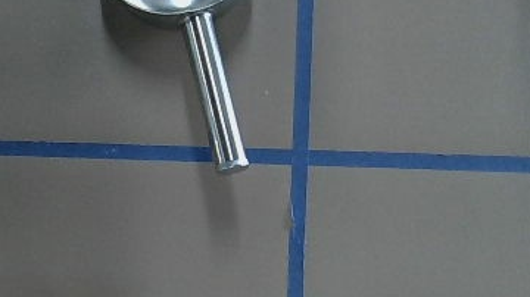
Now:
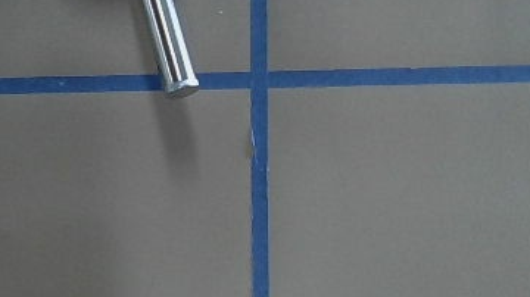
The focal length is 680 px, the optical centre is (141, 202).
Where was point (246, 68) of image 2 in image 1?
[288, 146]
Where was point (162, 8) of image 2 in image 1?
[217, 91]
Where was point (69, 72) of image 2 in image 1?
[122, 141]
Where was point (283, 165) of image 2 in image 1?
[319, 238]
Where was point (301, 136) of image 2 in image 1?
[337, 212]
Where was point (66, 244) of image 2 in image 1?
out of view
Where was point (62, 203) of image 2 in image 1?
[109, 263]
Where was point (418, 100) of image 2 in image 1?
[449, 185]
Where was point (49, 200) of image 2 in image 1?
[96, 260]
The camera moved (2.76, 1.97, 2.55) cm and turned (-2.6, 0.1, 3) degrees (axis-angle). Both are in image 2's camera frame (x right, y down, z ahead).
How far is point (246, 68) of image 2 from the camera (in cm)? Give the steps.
In image 1: (288, 146)
Lens distortion: small
Without the rotation = (288, 146) rotated by (2.6, -0.1, -3) degrees = (284, 107)
Parallax in y = 107 - 68 = 39 px
Pixels from centre = 107 - 202 = -95 px
Depth = (focal length * move down - pixels from centre * move ahead) / parallax = (680 * 1.97 - (-95) * 2.55) / 39 = (1339.6 - (-242.25)) / 39 = 1581.85 / 39 = 40.6 cm
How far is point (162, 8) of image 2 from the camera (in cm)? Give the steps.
In image 1: (217, 91)
Lens distortion: small
Without the rotation = (217, 91) rotated by (2.6, -0.1, -3) degrees = (210, 55)
Parallax in x = 210 - 162 = 48 px
Pixels from centre = 210 - 141 = 69 px
Depth = (focal length * move right - pixels from centre * move ahead) / parallax = (680 * 2.76 - 69 * 2.55) / 48 = (1876.8 - 175.95) / 48 = 1700.85 / 48 = 35.4 cm
